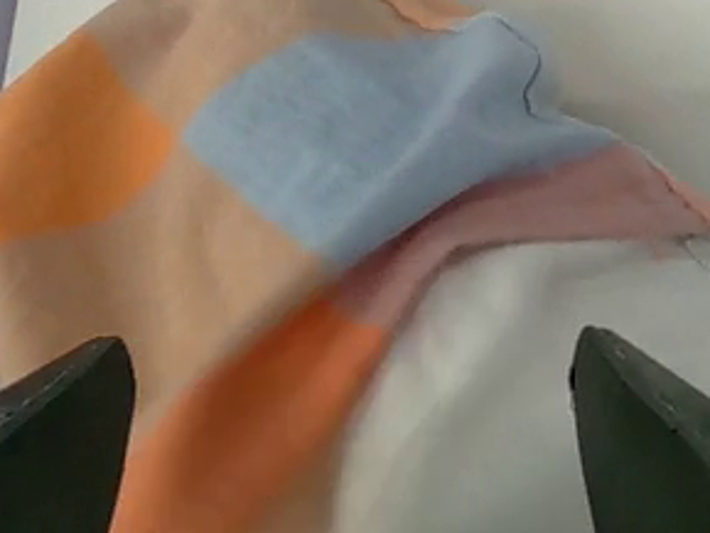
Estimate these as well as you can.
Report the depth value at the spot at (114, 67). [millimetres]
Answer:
The distance from the camera to the spot at (114, 67) is 290 mm.
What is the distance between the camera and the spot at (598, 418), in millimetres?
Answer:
The range from the camera to the spot at (598, 418) is 136 mm.
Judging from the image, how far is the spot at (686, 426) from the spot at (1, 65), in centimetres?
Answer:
The 3D distance between the spot at (686, 426) and the spot at (1, 65) comes to 82.3 cm.
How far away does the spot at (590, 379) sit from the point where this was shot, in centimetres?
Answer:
In this image, the depth of the spot at (590, 379) is roughly 14.2 cm.
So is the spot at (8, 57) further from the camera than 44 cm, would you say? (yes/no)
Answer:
Yes
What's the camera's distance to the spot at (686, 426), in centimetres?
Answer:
The camera sees the spot at (686, 426) at a depth of 10.2 cm.
